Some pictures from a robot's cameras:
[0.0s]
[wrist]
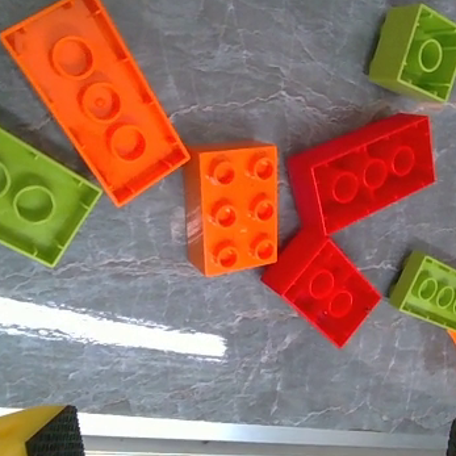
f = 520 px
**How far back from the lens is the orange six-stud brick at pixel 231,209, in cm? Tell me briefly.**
Close to 19.0 cm.

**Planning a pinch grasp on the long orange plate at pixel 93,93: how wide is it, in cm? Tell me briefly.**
Something like 3.2 cm.

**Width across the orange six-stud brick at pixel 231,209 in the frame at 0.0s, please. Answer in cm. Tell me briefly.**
3.5 cm wide.

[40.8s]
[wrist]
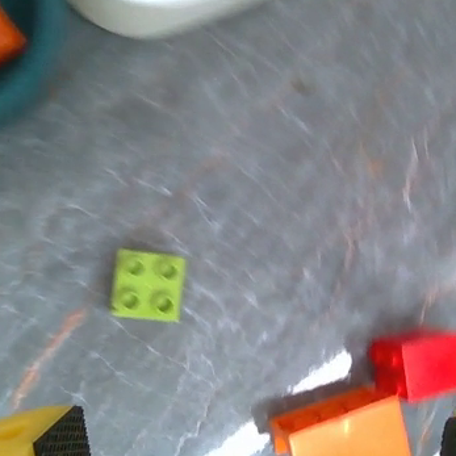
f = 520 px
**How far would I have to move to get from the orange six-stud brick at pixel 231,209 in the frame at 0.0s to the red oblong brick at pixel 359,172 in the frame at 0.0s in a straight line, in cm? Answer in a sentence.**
The distance is about 6.1 cm.

